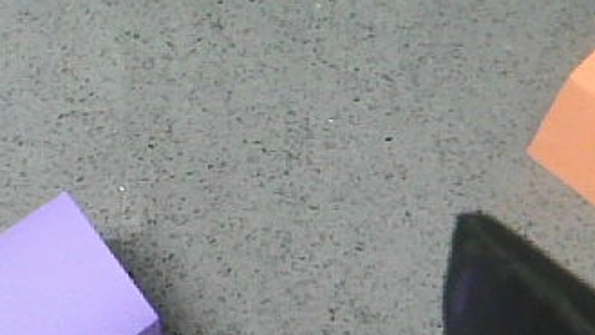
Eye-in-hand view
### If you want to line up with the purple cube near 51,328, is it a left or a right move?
left

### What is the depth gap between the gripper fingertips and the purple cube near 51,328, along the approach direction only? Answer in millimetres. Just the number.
149

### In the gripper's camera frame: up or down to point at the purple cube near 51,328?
down

